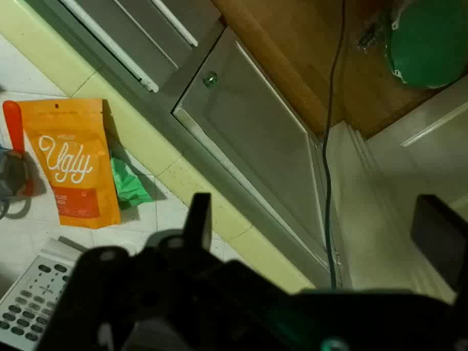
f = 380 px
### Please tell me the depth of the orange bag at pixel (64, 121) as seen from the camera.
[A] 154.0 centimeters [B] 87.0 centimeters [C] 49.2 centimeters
C

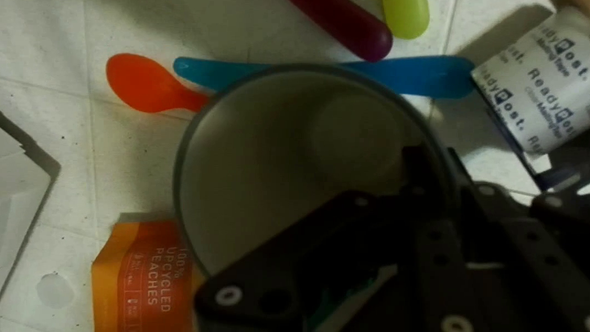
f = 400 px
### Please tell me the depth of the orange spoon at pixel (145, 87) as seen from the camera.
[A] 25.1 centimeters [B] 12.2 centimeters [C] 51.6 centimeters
A

